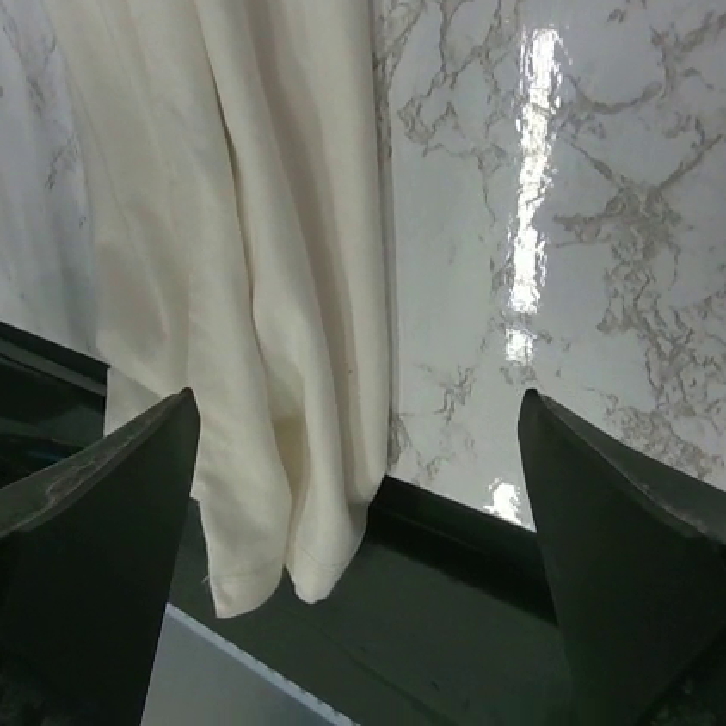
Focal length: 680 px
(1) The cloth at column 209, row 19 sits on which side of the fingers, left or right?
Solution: left
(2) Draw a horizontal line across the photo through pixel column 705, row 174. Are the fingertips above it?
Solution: no
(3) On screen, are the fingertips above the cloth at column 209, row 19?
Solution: no
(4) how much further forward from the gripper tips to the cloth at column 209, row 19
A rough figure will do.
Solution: 14 cm
